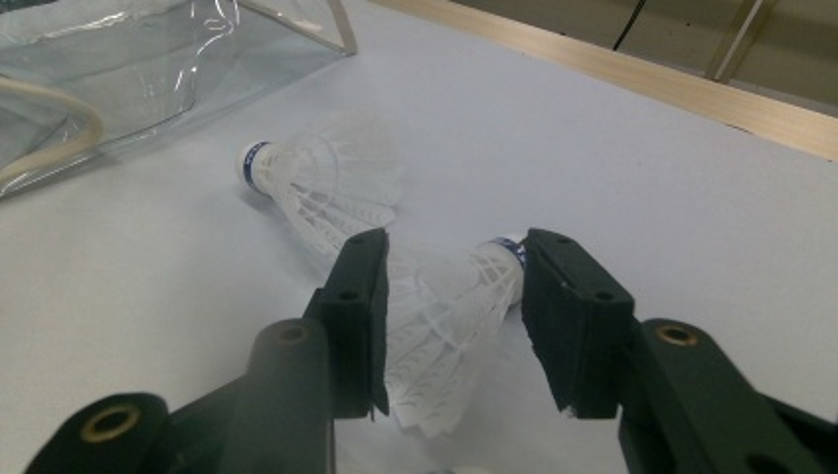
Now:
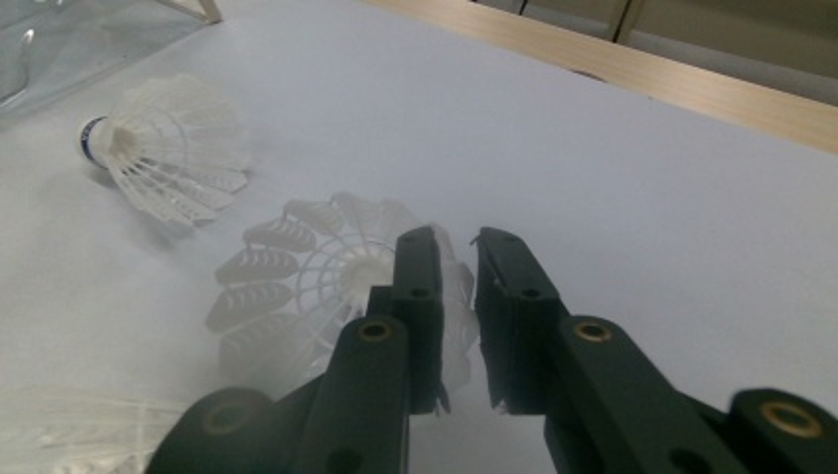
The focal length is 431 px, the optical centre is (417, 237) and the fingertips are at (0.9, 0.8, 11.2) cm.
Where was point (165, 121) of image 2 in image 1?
[322, 150]
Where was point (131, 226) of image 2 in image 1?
[282, 253]
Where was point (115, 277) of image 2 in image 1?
[269, 305]
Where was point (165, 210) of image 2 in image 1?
[319, 241]
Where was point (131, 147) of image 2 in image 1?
[286, 173]
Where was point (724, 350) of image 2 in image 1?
out of view
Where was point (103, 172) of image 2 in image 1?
[257, 196]
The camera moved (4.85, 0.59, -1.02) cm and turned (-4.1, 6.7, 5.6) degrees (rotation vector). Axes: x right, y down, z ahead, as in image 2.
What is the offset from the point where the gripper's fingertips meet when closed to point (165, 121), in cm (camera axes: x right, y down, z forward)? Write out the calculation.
In image 1: (322, 150)
Lens distortion: small
Without the rotation = (322, 150) rotated by (4.1, -6.7, -5.6) degrees = (255, 127)
Disparity in x = 255 - 165 = 90 px
Pixels from centre = 255 - 417 = -162 px
Depth = (focal length * move right - pixels from centre * move ahead) / disparity = (431 * 4.85 - (-162) * (-1.02)) / 90 = (2090.35 - 165.24) / 90 = 1925.11 / 90 = 21.4 cm
Right of the camera ~ -12.7 cm
Down from the camera ~ -5.8 cm
Offset = (right, down, depth) - fingertips = (-12.7, -5.8, 21.4) - (0.9, 0.8, 11.2) = (-13.6, -6.6, 10.2) cm
Between the fingers? no
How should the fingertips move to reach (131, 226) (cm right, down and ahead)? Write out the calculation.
In image 1: (282, 253)
Lens distortion: small
Without the rotation = (282, 253) rotated by (4.1, -6.7, -5.6) degrees = (225, 238)
Disparity in x = 225 - 131 = 94 px
Pixels from centre = 225 - 417 = -192 px
Depth = (focal length * move right - pixels from centre * move ahead) / disparity = (431 * 4.85 - (-192) * (-1.02)) / 94 = (2090.35 - 195.84) / 94 = 1894.51 / 94 = 20.2 cm
Right of the camera ~ -13.6 cm
Down from the camera ~ -0.5 cm
Offset = (right, down, depth) - fingertips = (-13.6, -0.5, 20.2) - (0.9, 0.8, 11.2) = (-14.5, -1.3, 9.0) cm
Between the fingers? no
